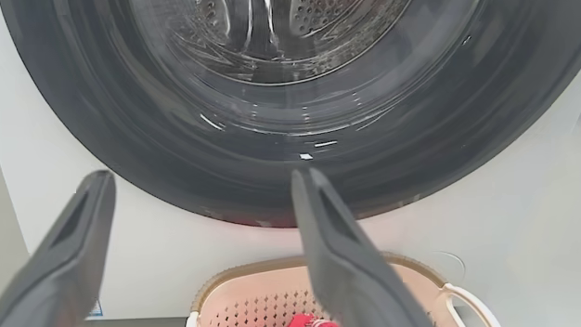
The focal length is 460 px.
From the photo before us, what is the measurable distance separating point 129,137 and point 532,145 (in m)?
0.386

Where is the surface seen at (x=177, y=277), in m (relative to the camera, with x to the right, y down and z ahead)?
(-0.128, 0.130, 0.522)

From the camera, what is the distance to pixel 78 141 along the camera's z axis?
1.218 feet

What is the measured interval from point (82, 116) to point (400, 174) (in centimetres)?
28.3

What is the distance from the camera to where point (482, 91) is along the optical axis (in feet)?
1.328

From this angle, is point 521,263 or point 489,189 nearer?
point 489,189

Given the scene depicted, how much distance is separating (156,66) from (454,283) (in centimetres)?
43.9

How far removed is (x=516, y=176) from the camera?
517 mm

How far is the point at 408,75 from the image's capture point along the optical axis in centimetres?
43.5

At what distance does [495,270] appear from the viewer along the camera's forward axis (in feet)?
1.999

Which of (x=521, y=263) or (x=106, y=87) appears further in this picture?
(x=521, y=263)

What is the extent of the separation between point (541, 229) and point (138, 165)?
0.699m

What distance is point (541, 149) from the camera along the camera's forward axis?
1.643 ft

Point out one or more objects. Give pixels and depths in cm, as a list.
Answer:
- washing machine door (47, 9): 30.6 cm

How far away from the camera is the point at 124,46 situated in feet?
1.172

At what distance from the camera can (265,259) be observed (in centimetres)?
52.6

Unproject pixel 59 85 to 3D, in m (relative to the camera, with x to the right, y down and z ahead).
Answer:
(-0.187, -0.061, 0.341)
